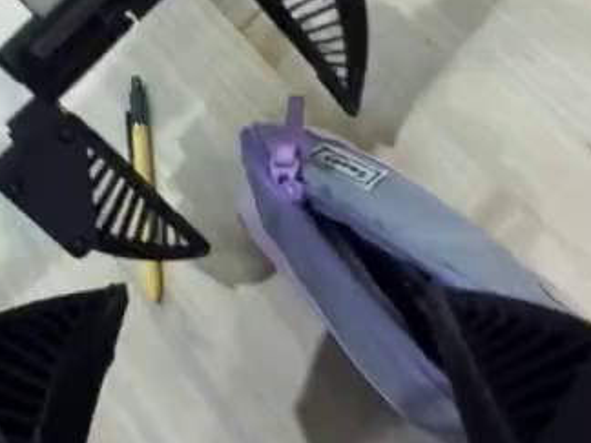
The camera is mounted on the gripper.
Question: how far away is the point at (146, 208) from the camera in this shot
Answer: 29.6cm

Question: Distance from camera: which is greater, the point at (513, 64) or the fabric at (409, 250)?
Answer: the point at (513, 64)

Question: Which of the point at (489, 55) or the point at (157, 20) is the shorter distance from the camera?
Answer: the point at (489, 55)

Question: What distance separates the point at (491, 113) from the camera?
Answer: 36.2cm

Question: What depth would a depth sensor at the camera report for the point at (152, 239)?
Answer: 30.2cm

